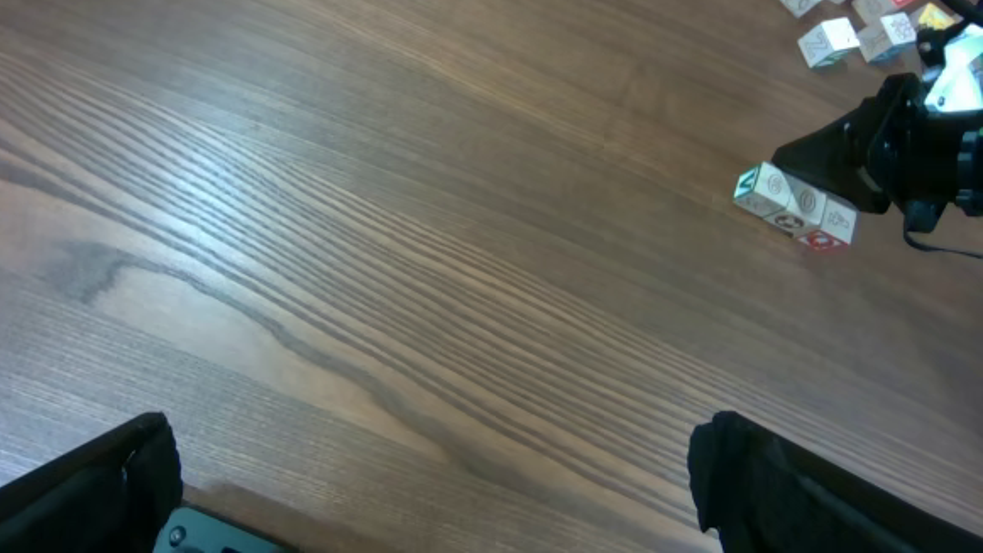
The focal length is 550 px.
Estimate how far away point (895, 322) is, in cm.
45.8
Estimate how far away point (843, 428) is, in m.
0.43
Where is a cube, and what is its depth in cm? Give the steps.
Pixel: (831, 39)
Opposite edges: (819, 24), (837, 60)
Span in pixels = √((837 − 819)² + (60 − 24)²) = 40 px
True span ≈ 3.7 cm
Depth = focal length × true span ÷ span in pixels = 550 × 3.7 ÷ 40 = 50.9 cm
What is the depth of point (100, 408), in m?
0.36
